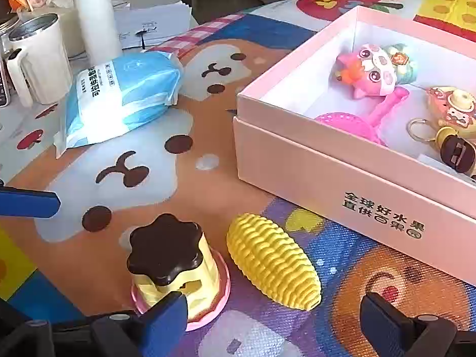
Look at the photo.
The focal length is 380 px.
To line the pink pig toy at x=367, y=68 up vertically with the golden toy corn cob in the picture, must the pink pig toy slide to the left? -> yes
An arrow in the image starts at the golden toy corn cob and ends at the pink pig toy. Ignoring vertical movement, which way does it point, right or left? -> right
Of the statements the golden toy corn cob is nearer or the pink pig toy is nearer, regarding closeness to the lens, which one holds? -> the golden toy corn cob is nearer
